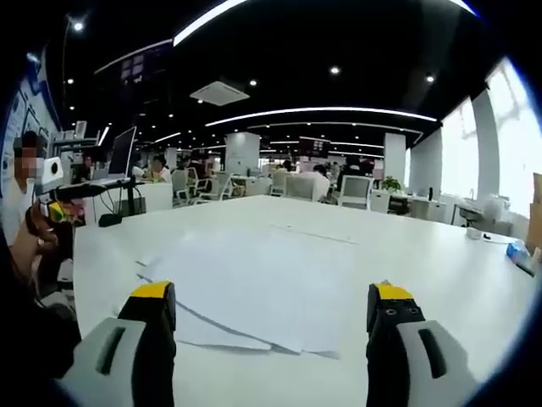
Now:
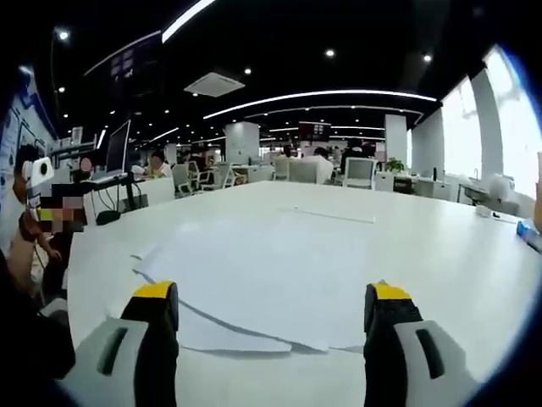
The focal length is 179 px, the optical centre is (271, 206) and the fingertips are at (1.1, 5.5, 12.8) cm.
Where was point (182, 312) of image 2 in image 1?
[179, 313]
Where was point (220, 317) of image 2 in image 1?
[217, 320]
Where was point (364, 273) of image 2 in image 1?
[353, 288]
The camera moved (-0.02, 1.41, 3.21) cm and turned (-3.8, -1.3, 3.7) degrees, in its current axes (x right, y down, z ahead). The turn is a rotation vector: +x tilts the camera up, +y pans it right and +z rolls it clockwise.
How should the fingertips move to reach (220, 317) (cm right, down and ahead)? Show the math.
Same point in image 1: (217, 320)
Lens distortion: too large to triangulate
Estimated depth ≈ 15.2 cm
Right of the camera ≈ -5.2 cm
Down from the camera ≈ 11.4 cm
Offset = (right, down, depth) - fingertips = (-5.2, 11.4, 15.2) - (1.1, 5.5, 12.8) = (-6.3, 5.9, 2.4) cm
Is that point where the fingertips would close? no
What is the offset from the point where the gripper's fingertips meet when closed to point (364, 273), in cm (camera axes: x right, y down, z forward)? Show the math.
Same point in image 1: (353, 288)
Lens distortion: too large to triangulate
Estimated depth ≈ 21.7 cm
Right of the camera ≈ 13.3 cm
Down from the camera ≈ 9.6 cm
Offset = (right, down, depth) - fingertips = (13.3, 9.6, 21.7) - (1.1, 5.5, 12.8) = (12.2, 4.1, 8.9) cm
Is that point where the fingertips would close? no
